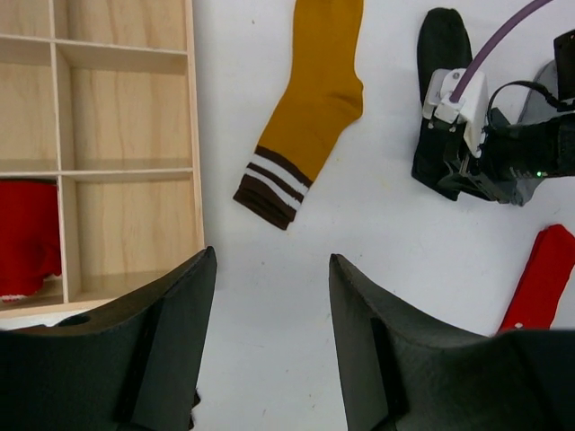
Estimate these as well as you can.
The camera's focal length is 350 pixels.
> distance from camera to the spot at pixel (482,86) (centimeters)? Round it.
About 31 cm.
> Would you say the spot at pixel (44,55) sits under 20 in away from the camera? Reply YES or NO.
YES
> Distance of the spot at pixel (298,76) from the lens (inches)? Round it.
16 in, roughly.
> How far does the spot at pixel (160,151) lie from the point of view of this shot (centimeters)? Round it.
Roughly 36 cm.
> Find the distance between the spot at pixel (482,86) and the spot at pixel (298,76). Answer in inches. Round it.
Roughly 7 in in a straight line.
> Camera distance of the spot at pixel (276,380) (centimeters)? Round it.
Its depth is about 39 cm.
